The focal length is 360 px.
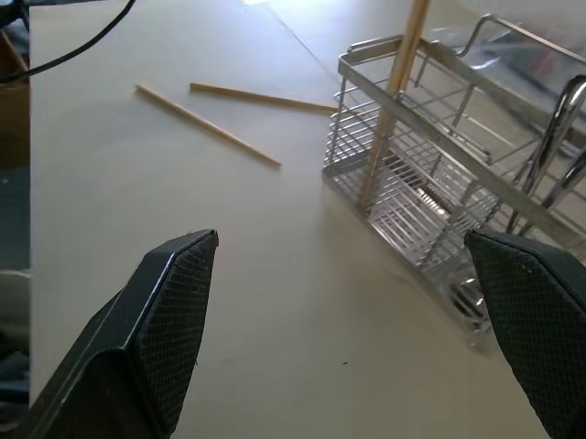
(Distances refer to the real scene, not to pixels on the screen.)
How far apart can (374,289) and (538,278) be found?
241mm

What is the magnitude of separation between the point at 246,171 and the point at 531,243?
1.080ft

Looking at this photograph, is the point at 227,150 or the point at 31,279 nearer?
the point at 31,279

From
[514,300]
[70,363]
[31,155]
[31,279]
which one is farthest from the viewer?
[31,155]

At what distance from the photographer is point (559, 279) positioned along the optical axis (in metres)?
0.07

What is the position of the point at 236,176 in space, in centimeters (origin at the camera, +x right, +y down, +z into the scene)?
(-5.6, -4.5, 38.4)

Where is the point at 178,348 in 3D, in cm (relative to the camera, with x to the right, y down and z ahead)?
(-2.2, 2.6, 7.2)

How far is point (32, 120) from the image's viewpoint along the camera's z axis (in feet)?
1.39

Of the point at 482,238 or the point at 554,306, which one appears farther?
the point at 482,238

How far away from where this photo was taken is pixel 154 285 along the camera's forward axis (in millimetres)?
67

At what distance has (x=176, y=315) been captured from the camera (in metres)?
0.07

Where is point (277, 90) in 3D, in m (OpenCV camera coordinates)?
(-0.015, -0.178, 0.495)

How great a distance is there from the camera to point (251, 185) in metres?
0.38

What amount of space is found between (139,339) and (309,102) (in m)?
0.46

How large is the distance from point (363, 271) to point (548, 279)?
25.2 cm

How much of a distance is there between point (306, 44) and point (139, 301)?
60.4 cm

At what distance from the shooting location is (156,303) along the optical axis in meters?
0.06

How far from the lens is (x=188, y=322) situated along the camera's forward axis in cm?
7.8

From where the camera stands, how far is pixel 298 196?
0.37 m

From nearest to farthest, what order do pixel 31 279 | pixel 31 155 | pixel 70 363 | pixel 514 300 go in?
pixel 70 363, pixel 514 300, pixel 31 279, pixel 31 155

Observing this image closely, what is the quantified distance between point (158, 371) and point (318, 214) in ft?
0.98

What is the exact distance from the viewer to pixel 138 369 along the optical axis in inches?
2.30

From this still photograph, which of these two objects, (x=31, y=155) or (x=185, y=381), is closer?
(x=185, y=381)
